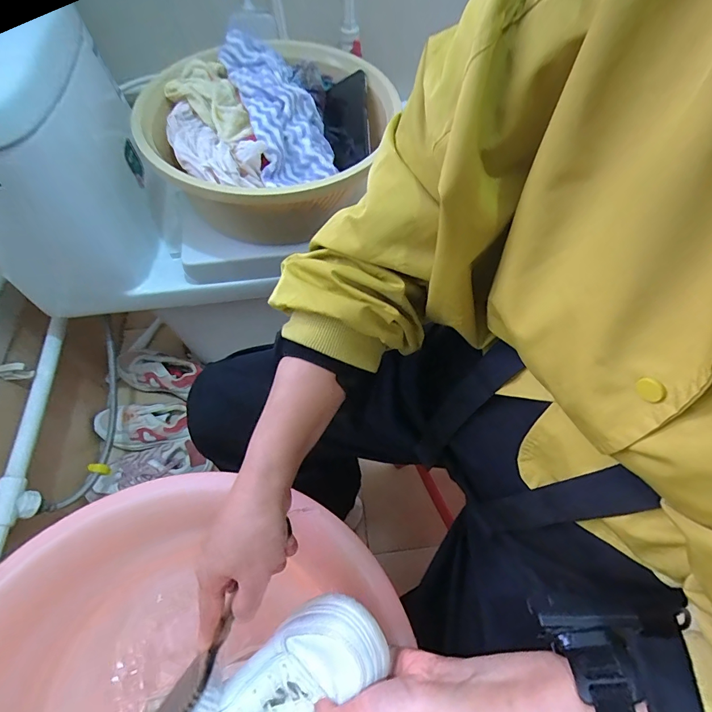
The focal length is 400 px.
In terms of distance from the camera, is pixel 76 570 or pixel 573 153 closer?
pixel 573 153

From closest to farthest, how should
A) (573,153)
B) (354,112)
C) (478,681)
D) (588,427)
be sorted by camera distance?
(573,153)
(588,427)
(478,681)
(354,112)

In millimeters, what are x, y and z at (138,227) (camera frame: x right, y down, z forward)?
(-362, -213, 670)

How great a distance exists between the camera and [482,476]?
14.80 inches

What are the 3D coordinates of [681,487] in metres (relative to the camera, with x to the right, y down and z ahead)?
(0.164, 0.066, 0.203)

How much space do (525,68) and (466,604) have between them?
0.449m

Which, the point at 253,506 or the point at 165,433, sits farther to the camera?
the point at 165,433

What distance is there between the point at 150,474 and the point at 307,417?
0.624 meters

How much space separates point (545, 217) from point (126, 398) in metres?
1.020

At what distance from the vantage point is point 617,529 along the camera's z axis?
0.285m

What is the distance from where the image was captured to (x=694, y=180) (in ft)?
0.538

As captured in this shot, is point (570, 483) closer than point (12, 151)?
Yes

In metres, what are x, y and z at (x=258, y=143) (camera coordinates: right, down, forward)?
(-0.125, -0.272, 0.516)

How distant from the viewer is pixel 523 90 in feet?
0.638

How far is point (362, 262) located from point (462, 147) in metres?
0.105

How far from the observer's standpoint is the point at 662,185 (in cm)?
17.2

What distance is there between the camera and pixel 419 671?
0.288 metres

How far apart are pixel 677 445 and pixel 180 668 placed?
19.40 inches

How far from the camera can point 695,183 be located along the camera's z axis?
0.164 metres

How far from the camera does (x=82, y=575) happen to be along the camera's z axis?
15.00 inches

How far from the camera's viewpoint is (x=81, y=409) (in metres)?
0.881

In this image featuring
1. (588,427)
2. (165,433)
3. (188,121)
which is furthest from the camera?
(165,433)

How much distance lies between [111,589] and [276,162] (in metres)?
0.528
